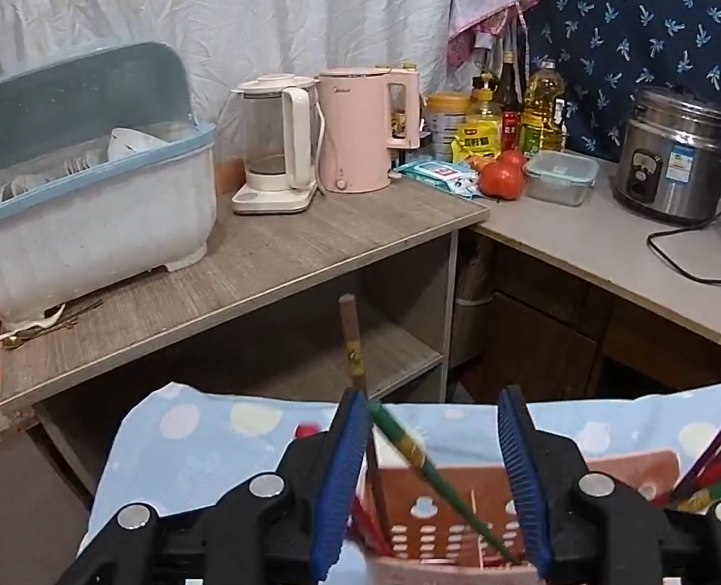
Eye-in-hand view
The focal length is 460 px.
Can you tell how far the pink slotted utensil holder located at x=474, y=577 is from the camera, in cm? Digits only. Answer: 18.7
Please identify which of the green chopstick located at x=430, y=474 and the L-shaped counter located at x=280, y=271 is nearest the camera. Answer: green chopstick
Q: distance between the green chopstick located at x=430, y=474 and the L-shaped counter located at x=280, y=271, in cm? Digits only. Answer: 46.1
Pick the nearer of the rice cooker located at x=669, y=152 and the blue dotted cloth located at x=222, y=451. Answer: blue dotted cloth
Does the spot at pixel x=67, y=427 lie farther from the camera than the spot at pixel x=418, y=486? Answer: Yes
